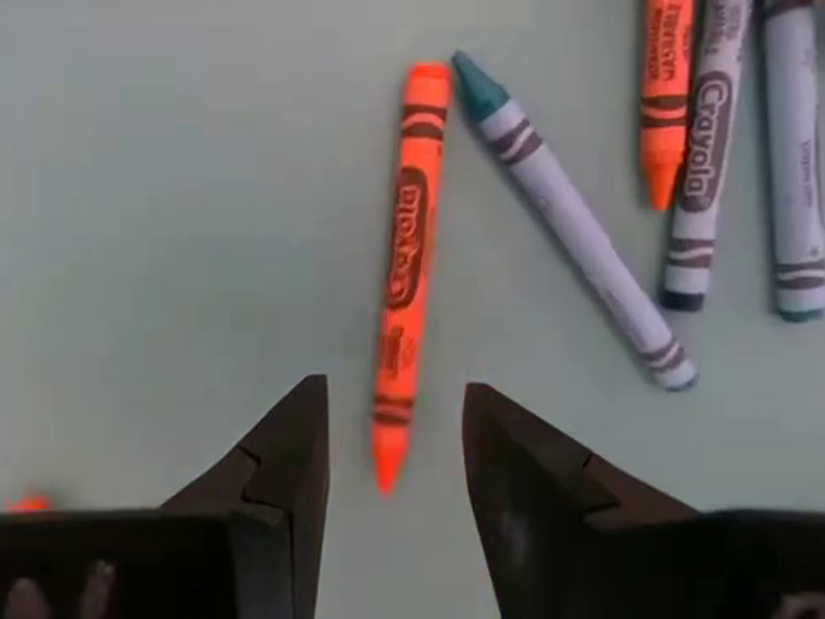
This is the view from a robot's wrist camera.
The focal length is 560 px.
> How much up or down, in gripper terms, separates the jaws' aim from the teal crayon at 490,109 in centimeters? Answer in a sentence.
The gripper-frame vertical offset from the gripper line to the teal crayon at 490,109 comes out to 5.5 cm up.
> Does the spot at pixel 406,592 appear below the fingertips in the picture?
Yes.
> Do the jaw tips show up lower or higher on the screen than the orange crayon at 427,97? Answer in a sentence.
In the photo, the jaw tips appear lower than the orange crayon at 427,97.
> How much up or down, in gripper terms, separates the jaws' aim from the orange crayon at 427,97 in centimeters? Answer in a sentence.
The gripper-frame vertical offset from the gripper line to the orange crayon at 427,97 comes out to 5.7 cm up.
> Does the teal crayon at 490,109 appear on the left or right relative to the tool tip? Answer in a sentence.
The teal crayon at 490,109 is positioned to the gripper's right.
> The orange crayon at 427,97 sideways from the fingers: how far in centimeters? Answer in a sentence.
To be in line with the orange crayon at 427,97, the fingertips should slide 0.7 cm to the right.
